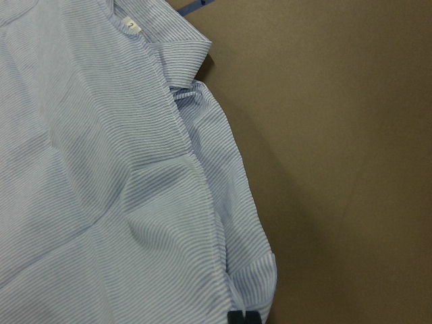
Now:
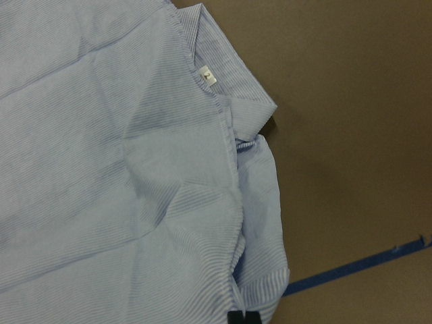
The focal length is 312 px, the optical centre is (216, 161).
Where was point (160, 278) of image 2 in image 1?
out of view
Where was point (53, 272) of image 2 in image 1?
out of view
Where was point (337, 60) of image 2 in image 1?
out of view
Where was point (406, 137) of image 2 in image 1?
out of view
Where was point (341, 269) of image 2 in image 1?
out of view
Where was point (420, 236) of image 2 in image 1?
out of view
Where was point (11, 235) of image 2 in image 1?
out of view
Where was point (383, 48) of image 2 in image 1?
out of view
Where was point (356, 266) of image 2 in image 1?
out of view
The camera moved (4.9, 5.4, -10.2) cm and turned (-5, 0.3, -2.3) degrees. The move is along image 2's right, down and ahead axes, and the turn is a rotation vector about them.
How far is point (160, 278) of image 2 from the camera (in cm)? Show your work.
Same point in image 1: out of view, so can't triangulate
Estimated depth ≈ 26.1 cm
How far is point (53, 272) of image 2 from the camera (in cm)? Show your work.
Same point in image 1: out of view, so can't triangulate
Estimated depth ≈ 31.1 cm
